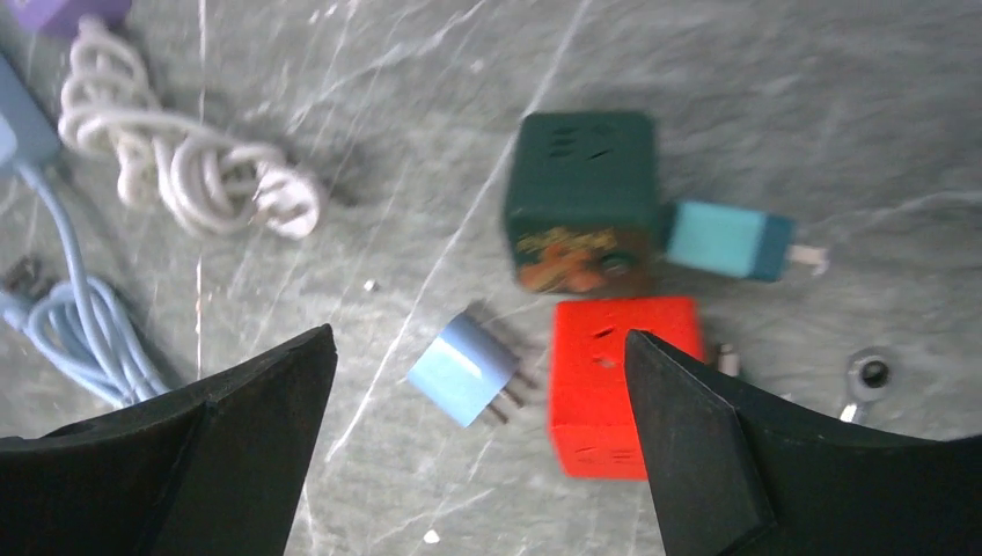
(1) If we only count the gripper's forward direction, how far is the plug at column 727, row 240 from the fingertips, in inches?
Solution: 2.3 inches
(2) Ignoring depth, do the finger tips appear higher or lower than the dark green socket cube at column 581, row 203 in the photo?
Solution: lower
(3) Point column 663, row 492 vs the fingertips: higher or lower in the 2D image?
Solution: lower
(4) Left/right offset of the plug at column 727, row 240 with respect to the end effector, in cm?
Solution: right by 9.6 centimeters
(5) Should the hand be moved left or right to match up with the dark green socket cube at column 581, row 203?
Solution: right
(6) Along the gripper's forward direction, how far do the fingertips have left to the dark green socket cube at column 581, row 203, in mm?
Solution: 53 millimeters
